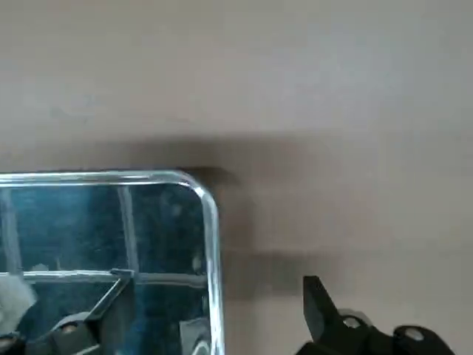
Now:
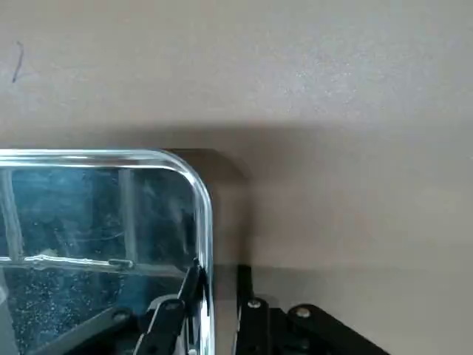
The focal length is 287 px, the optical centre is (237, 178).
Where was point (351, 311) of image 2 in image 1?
[336, 299]
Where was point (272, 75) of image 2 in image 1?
[263, 103]
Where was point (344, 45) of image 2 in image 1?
[320, 79]
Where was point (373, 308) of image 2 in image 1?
[355, 296]
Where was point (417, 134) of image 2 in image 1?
[383, 149]
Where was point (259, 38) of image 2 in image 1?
[251, 74]
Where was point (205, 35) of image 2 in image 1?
[206, 72]
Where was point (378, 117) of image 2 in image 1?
[350, 136]
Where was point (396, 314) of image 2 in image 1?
[374, 300]
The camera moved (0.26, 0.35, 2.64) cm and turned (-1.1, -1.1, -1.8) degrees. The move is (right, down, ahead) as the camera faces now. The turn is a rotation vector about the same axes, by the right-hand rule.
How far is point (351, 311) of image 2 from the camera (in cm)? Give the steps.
Match in image 1: (336, 299)
Lens distortion: small
With the camera's turn undone = (336, 299) rotated by (1.1, 1.1, 1.8) degrees = (338, 296)
Disparity in y = 296 - 311 = -15 px
Pixels from centre = 296 - 178 = 118 px
Depth = (focal length × move down - pixels from centre × move ahead) / disparity = (287 × 0.35 - 118 × 2.64) / (-15) = (100.45 - 311.52) / (-15) = -211.07 / (-15) = 14.1 cm
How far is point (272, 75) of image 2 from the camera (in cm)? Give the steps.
Match in image 1: (263, 103)
Lens distortion: small
With the camera's turn undone = (263, 103) rotated by (1.1, 1.1, 1.8) degrees = (271, 98)
Disparity in y = 98 - 75 = 23 px
Pixels from centre = 98 - 178 = -80 px
Depth = (focal length × move down - pixels from centre × move ahead) / disparity = (287 × 0.35 - (-80) × 2.64) / 23 = (100.45 - (-211.2)) / 23 = 311.65 / 23 = 13.5 cm
